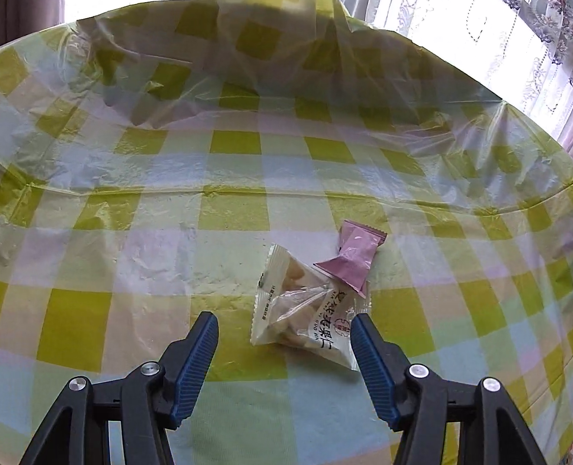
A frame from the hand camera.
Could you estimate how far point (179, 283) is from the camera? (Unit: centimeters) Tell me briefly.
Measured from the camera, point (179, 283) is 16.4 cm away.
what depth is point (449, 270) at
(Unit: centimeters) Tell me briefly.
The z-distance from the camera to point (449, 270) is 21.7 cm.
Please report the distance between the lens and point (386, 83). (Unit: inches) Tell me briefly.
The depth of point (386, 83) is 14.8 in.
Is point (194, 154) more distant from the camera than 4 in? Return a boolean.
True
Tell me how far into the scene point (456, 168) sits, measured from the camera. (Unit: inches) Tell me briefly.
The depth of point (456, 168) is 13.6 in.
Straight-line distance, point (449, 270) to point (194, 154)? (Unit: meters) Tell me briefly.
The Euclidean distance from point (449, 270) to point (194, 154) measures 0.279 m.
